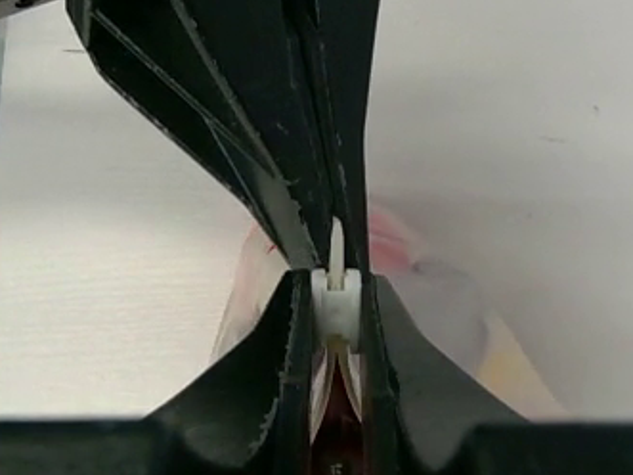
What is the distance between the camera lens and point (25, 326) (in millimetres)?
404

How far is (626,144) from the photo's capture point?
1.372ft

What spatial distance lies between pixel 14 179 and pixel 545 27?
31.5 cm

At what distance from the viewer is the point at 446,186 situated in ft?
1.36

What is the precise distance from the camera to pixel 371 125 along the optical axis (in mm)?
420

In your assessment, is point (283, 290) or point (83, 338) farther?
point (83, 338)

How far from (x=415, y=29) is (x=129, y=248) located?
20.4 cm

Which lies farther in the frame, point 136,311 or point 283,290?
point 136,311

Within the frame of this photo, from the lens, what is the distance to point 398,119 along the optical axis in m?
0.42

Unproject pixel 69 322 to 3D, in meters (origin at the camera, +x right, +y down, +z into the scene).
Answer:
(-0.130, 0.045, 0.405)

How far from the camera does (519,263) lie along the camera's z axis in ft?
1.34

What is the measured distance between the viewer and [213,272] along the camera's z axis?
1.339 feet

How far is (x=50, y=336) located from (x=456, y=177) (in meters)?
0.23

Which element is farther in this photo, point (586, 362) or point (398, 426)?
point (586, 362)

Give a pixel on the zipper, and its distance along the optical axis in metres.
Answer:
(339,267), 0.144 metres

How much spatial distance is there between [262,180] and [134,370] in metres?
0.27

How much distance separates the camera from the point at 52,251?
1.347ft

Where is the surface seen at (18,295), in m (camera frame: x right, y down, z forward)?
(-0.159, 0.031, 0.407)
